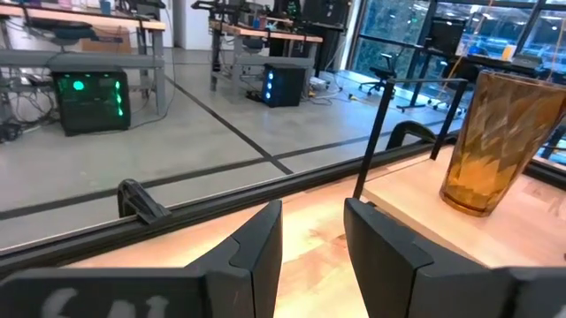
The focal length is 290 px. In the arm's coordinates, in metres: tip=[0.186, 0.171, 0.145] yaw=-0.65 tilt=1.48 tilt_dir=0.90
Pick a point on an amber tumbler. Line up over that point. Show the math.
Amber tumbler: at (500, 140)
Spot straight below the gripper: below the picture
Gap right in the picture ≈ 0.217 m
Gap up in the picture ≈ 0.186 m
Picture right, in the arm's axes = (cos(yaw), sin(yaw)) = (cos(-0.65), sin(-0.65)) = (0.796, -0.605)
Picture up, in the arm's axes = (-sin(yaw), cos(yaw)) = (0.605, 0.796)
Move = gap right × picture right + gap up × picture up = 0.217 × (0.796, -0.605) + 0.186 × (0.605, 0.796) = (0.285, 0.017) m
Target = tip + move = (0.186, 0.171) + (0.285, 0.017) = (0.471, 0.188) m
Length of the move = √(0.285² + 0.017²) = 0.286 m
Lined up already (within 0.02 m)? 0.286 ≥ 0.02, so no
